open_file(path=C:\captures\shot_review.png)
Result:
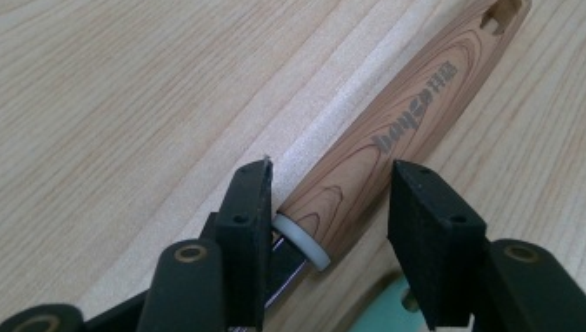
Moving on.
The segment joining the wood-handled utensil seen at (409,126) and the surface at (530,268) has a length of 5 cm.
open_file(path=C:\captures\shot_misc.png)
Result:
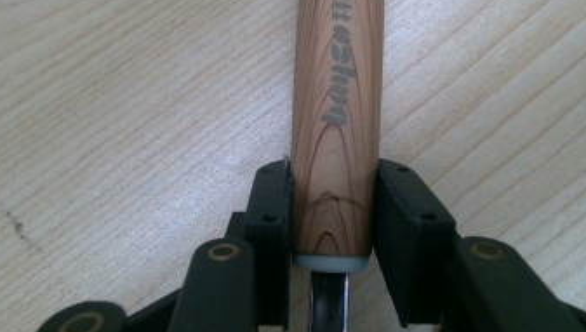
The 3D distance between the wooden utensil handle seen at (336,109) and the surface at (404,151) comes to 4 cm.
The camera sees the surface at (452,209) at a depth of 11 cm.
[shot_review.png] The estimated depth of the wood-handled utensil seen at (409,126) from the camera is 10 cm.
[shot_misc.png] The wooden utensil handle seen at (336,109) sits 9 cm from the camera.
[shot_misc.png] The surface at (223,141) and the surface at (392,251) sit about 6 cm from each other.
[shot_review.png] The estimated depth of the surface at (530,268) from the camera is 6 cm.
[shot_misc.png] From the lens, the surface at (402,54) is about 11 cm away.
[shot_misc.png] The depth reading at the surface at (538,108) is 11 cm.
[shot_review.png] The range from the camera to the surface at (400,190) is 9 cm.
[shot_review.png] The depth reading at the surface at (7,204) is 12 cm.
